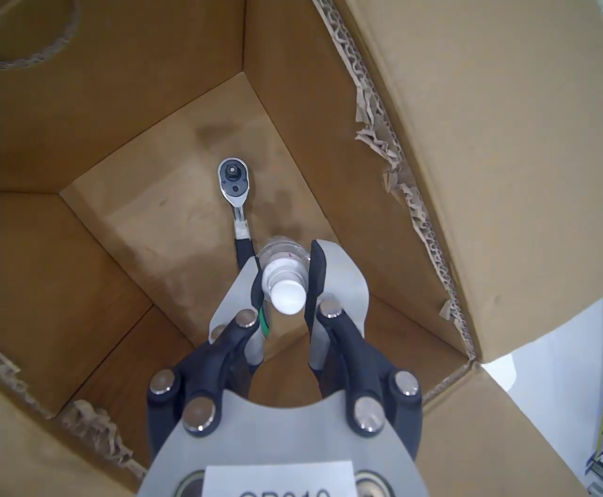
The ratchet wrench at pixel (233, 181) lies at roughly 22.4 cm from the camera.
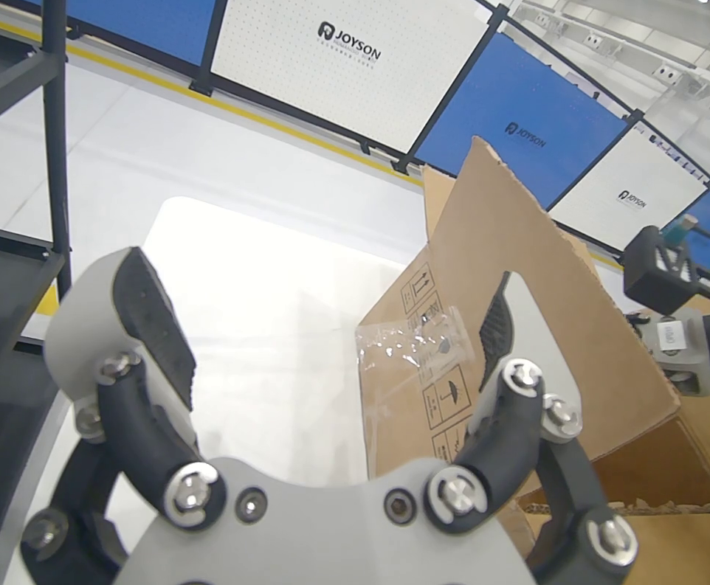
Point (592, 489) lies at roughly 8.0 cm from the camera.
